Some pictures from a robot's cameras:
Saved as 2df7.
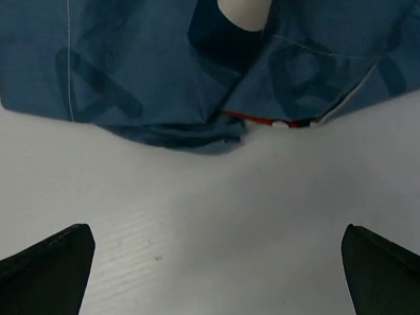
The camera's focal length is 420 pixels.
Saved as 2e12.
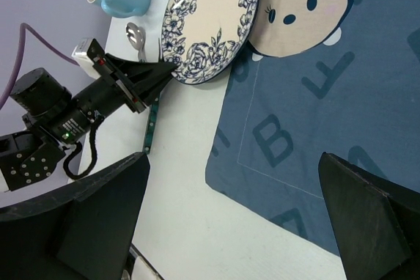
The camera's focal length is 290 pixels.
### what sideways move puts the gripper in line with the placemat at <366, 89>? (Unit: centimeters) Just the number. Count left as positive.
-12.8

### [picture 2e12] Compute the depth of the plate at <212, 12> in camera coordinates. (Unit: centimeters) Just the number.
45.0

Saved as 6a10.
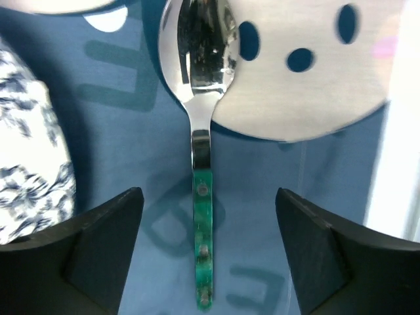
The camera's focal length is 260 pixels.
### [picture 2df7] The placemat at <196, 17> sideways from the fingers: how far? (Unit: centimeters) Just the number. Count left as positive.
1.0

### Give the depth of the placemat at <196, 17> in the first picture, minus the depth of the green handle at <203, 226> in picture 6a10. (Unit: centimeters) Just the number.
4.1

